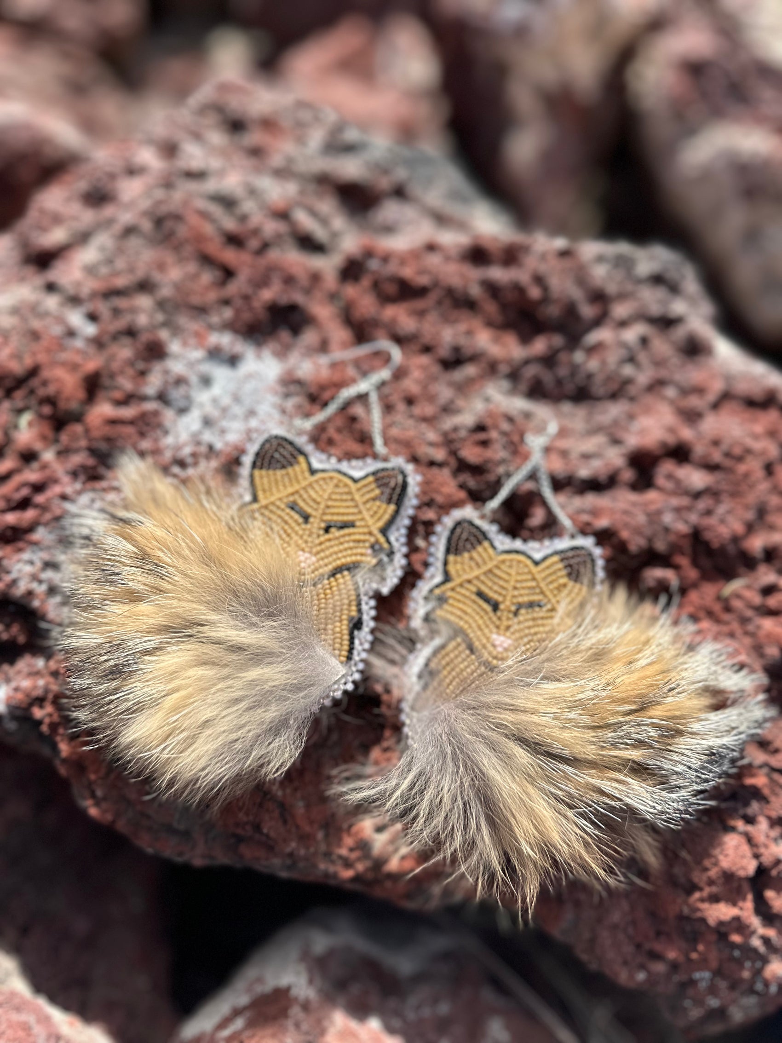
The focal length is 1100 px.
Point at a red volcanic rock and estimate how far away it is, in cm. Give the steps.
Location: (374, 76)
Endpoints: (293, 47), (447, 110)
Size in pixels = sqrt((447 - 293)^2 + (110 - 47)^2) = 166 px
Actual size: about 5.5 cm
Depth = focal length * actual size / size in pixels = 1100 * 5.5 / 166 = 36.4 cm
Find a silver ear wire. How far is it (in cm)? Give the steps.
Location: (539, 475)
Endpoints: (550, 417), (568, 535)
Size in pixels = sqrt((568 - 550)^2 + (535 - 417)^2) = 119 px
Actual size: about 2.3 cm
Depth = focal length * actual size / size in pixels = 1100 * 2.3 / 119 = 21.3 cm
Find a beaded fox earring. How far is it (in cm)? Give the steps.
Location: (553, 710)
Endpoints: (490, 502), (603, 881)
Size in pixels = sqrt((603 - 490)^2 + (881 - 502)^2) = 395 px
Actual size: about 6.7 cm
Depth = focal length * actual size / size in pixels = 1100 * 6.7 / 395 = 18.7 cm
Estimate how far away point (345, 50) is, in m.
0.36
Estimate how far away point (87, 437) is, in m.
0.21
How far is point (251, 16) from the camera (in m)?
0.39
